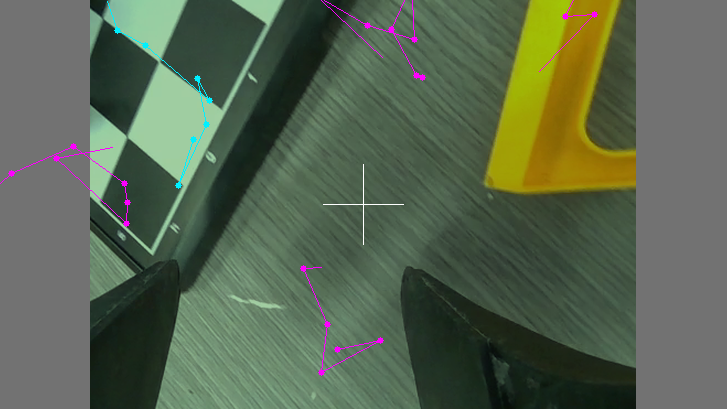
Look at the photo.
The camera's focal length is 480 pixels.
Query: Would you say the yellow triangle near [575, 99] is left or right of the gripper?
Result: right
